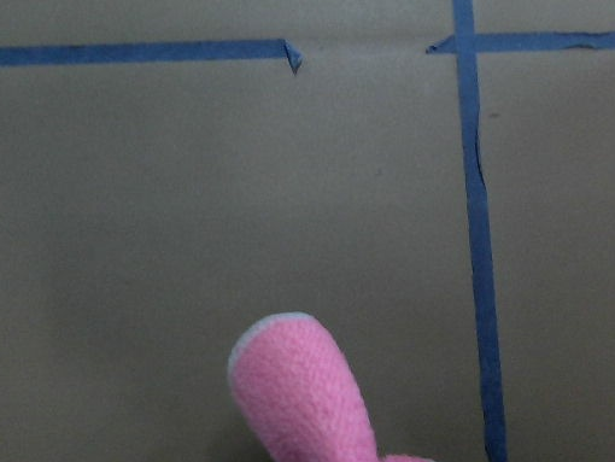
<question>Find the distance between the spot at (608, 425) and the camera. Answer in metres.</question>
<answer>Its depth is about 0.248 metres.</answer>
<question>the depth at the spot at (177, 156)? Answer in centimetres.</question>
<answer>Close to 25.8 centimetres.</answer>
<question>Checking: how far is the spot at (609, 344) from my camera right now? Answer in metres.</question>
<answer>Looks like 0.253 metres.</answer>
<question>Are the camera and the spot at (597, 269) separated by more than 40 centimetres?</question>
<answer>No</answer>
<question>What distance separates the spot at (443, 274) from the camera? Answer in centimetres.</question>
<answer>Looks like 25.5 centimetres.</answer>
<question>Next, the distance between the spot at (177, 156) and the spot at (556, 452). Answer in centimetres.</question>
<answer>About 21.7 centimetres, straight-line.</answer>
